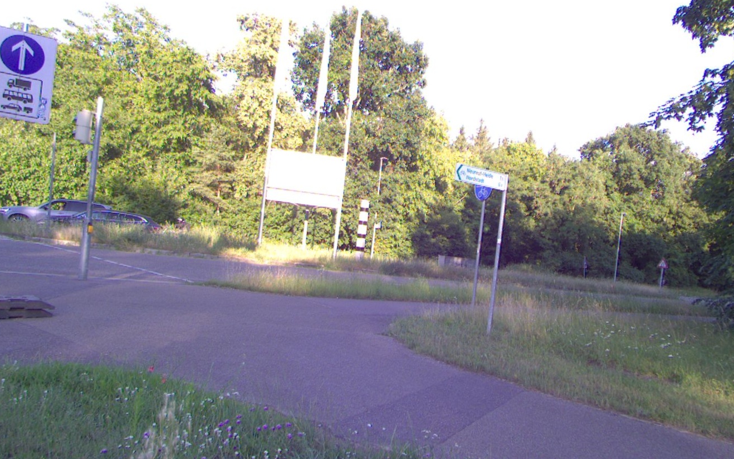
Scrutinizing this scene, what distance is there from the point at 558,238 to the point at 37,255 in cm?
5764

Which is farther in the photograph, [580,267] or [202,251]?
[580,267]

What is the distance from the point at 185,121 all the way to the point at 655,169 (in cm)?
5632

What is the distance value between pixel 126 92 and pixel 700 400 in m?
56.9

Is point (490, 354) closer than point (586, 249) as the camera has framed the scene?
Yes

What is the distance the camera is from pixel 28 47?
6219 millimetres

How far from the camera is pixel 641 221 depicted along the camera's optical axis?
6924 cm

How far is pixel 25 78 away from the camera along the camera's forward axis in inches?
245

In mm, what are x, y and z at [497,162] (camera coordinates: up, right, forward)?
(8527, 17301, 72221)

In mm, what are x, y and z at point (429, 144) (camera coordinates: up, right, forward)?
(8326, 6522, 56596)

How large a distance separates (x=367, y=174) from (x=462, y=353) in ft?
136

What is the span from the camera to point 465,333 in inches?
338

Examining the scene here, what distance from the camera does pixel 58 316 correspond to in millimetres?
7484

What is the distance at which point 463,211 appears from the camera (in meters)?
62.0

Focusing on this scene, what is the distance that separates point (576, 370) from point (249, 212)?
4019 cm

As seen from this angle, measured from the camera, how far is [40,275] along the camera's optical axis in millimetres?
11623

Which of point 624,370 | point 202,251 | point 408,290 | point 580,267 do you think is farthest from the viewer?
point 580,267

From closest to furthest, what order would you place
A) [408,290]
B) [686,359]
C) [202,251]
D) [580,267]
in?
[686,359]
[408,290]
[202,251]
[580,267]

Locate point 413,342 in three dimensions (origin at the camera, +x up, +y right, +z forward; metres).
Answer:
(-1.52, 0.66, 7.61)

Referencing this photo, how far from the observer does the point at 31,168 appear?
129 feet

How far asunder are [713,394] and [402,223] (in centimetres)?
4933

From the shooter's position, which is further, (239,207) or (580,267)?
(580,267)

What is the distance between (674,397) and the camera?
5.83 m
